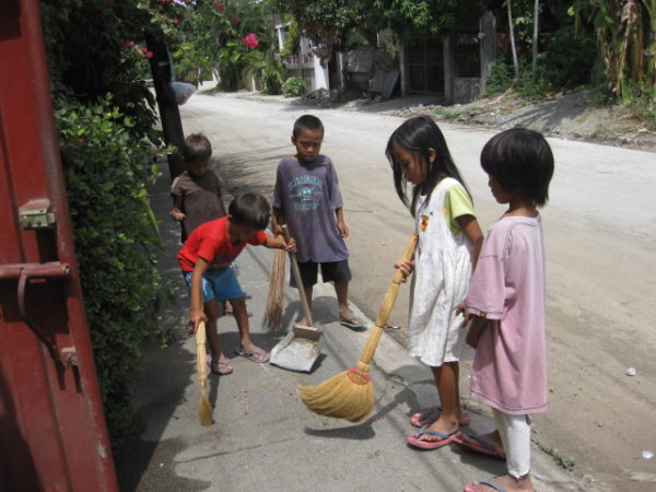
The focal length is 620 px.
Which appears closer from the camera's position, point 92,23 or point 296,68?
point 92,23

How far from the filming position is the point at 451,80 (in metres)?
19.1

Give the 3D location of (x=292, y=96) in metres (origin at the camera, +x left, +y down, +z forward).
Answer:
(1.76, -7.40, 30.64)

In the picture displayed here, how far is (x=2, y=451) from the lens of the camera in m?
2.24

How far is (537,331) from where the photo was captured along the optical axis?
232 centimetres

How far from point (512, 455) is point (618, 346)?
1979mm

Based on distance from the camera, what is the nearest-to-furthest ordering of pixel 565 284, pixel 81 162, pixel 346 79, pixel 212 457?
pixel 81 162 → pixel 212 457 → pixel 565 284 → pixel 346 79

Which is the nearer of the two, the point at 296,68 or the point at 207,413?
the point at 207,413

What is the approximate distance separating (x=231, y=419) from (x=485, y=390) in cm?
141

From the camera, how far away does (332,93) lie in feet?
84.9

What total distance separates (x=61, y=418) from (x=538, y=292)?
1786 millimetres

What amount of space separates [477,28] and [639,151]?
956cm

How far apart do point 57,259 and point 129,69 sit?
4.48 metres

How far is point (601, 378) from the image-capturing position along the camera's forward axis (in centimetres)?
362

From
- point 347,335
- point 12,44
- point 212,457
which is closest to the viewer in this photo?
point 12,44

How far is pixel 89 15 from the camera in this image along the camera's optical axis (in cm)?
450

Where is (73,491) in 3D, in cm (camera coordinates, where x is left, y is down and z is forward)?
(93, 90, 227)

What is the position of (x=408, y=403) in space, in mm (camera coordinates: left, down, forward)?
(-426, 837, 3275)

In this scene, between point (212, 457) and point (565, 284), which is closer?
point (212, 457)

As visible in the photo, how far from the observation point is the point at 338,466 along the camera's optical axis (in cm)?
277

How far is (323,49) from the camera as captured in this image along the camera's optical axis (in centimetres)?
2394

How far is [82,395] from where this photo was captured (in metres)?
2.16

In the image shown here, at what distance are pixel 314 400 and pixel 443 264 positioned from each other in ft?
2.89
